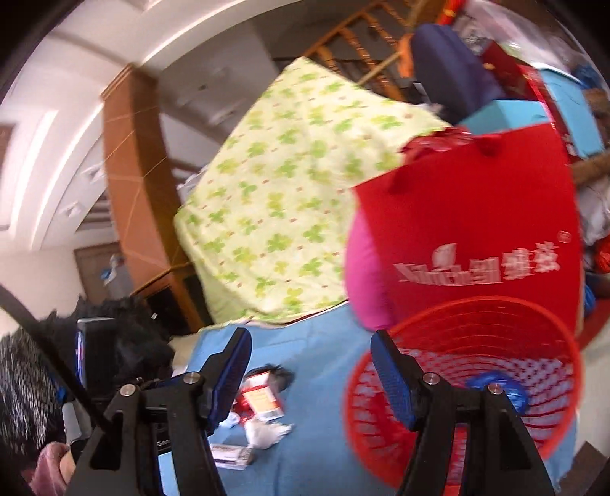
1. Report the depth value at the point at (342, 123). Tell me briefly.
The point at (342, 123) sits about 29.6 in away.
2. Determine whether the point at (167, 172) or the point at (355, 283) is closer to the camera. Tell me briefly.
Closer: the point at (355, 283)
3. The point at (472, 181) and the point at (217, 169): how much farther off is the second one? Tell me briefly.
It's 40.5 in deeper.
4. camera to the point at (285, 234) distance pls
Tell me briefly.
Roughly 46.5 in from the viewpoint.
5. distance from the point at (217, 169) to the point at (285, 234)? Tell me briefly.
About 23.5 in.
